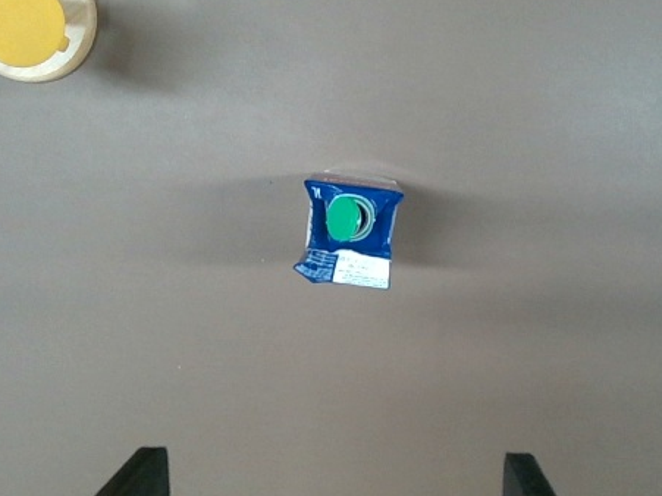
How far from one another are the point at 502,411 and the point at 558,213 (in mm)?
228

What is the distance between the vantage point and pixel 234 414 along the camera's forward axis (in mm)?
642

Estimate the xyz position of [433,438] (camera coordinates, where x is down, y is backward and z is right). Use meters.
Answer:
(0.216, -0.631, 0.117)

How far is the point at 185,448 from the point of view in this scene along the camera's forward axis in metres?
0.653

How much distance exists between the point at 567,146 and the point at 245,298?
0.371 m

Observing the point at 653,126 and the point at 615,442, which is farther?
the point at 615,442

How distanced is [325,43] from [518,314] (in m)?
0.345

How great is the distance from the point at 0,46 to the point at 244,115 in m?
0.213

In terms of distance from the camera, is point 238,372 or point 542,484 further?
point 238,372

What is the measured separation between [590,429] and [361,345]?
27.9cm

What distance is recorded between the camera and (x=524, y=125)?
565mm

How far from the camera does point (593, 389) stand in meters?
0.608

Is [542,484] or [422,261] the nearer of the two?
[542,484]

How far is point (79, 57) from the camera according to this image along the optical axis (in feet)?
1.895

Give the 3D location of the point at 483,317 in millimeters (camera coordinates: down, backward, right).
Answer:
(76, -603, 165)

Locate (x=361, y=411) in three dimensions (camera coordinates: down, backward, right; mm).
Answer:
(184, -631, 35)

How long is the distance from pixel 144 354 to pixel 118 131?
0.239 m

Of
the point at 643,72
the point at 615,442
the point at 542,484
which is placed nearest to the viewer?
the point at 542,484

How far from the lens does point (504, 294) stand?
23.50 inches

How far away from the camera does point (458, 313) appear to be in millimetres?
604

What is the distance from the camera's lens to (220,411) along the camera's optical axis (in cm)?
64.2

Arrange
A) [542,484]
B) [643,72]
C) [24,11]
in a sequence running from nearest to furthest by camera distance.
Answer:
1. [542,484]
2. [24,11]
3. [643,72]

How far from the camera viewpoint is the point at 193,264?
0.615 meters
